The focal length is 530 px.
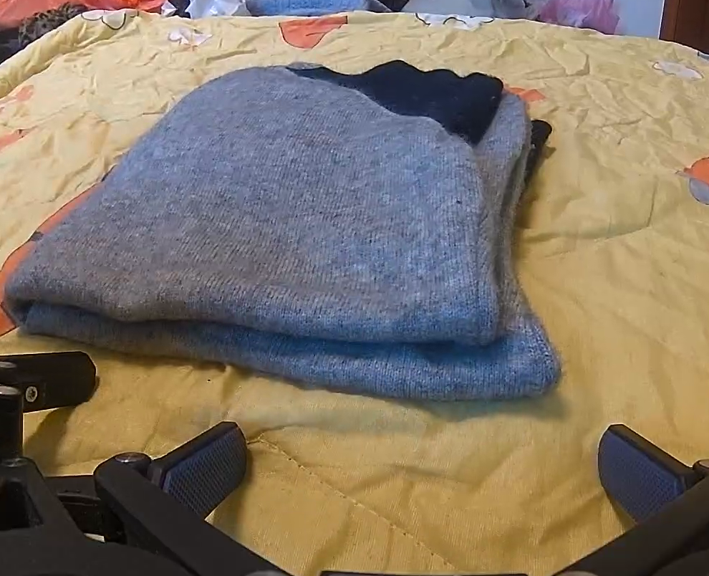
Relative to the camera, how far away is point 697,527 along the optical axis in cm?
6.0

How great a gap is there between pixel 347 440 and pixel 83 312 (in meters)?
0.113

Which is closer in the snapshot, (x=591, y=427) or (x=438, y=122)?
(x=591, y=427)

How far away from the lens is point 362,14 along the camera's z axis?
0.686 m

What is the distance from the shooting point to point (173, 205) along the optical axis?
21.6 cm

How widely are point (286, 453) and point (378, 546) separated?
3.9 cm

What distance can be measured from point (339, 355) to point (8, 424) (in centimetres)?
9.9

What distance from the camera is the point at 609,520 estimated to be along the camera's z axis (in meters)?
0.119

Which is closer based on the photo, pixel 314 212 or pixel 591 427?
pixel 591 427

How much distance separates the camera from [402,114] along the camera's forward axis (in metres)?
0.258

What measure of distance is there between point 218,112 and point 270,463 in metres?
0.196

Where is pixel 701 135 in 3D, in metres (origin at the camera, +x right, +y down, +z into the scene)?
(0.254, -0.117, 0.324)

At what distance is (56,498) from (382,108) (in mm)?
244

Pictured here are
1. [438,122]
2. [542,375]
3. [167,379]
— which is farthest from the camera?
[438,122]

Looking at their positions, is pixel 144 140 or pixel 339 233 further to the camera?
pixel 144 140

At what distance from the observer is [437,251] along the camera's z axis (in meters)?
0.164

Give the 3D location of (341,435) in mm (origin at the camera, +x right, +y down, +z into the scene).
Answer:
(-4, 42, 149)

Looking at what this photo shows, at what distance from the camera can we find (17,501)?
0.072 metres

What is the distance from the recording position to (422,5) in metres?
1.655

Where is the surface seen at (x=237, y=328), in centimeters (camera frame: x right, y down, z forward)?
(-3.8, 1.3, 17.0)

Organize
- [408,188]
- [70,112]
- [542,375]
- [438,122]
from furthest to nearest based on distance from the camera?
[70,112], [438,122], [408,188], [542,375]

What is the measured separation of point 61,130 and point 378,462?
402 mm

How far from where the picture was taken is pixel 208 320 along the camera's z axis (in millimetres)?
172
